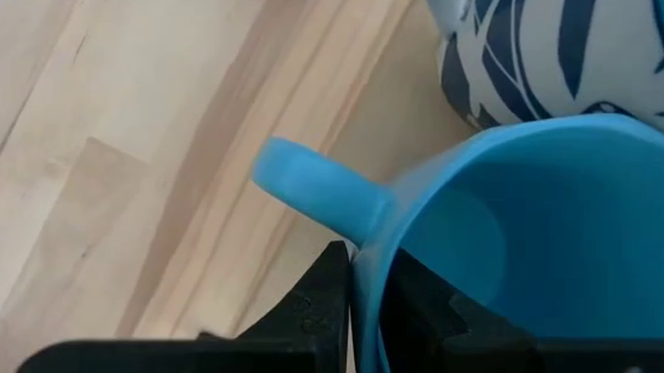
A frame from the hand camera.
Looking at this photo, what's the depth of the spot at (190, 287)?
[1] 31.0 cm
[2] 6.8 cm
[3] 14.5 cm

1

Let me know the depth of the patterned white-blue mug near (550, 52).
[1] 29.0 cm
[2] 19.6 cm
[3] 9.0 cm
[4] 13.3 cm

3

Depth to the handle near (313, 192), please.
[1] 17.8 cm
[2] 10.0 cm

2

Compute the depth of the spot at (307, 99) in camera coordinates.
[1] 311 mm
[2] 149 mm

1

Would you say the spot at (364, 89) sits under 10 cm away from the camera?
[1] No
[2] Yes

1

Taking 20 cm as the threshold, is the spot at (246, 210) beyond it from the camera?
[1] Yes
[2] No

1

